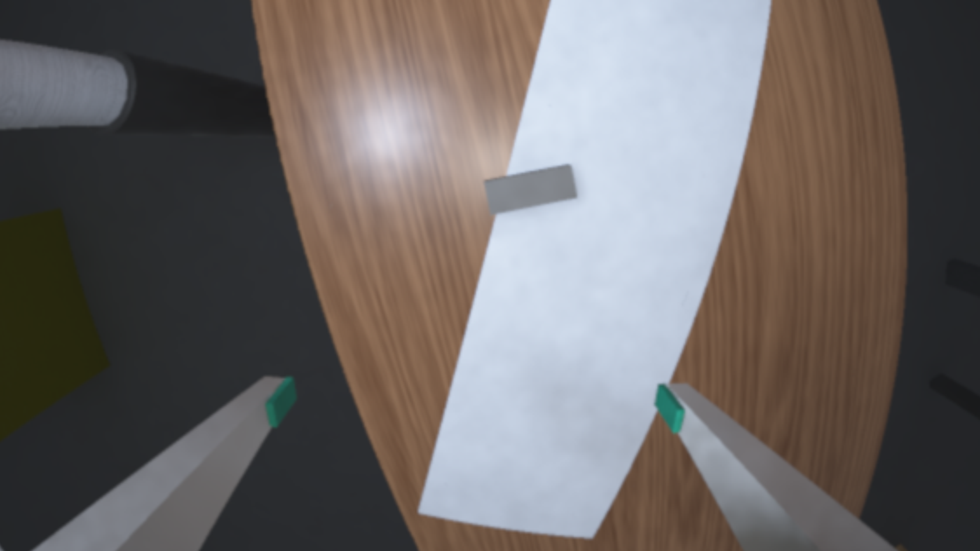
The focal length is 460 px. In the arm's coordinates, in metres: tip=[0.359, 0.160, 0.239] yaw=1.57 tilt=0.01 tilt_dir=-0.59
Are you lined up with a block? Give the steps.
Block: at (530, 189)
Going straight down, the gripper lands at: (479, 227)
Error right in the image ≈ 0.040 m
Error up in the image ≈ 0.035 m
Image right, in the arm's axes = (cos(yaw), sin(yaw)) = (cos(1.57), sin(1.57)) = (0.001, 1.000)
Image up, in the arm's axes = (-sin(yaw), cos(yaw)) = (-1.000, 0.001)
Move = error right × image right + error up × image up = 0.040 × (0.001, 1.000) + 0.035 × (-1.000, 0.001) = (-0.035, 0.040) m
Target = tip + move = (0.359, 0.160) + (-0.035, 0.040) = (0.324, 0.200) m
Length of the move = √((-0.035)² + 0.040²) = 0.053 m
Lined up (within 0.02 m)? 0.053 ≥ 0.02, so no
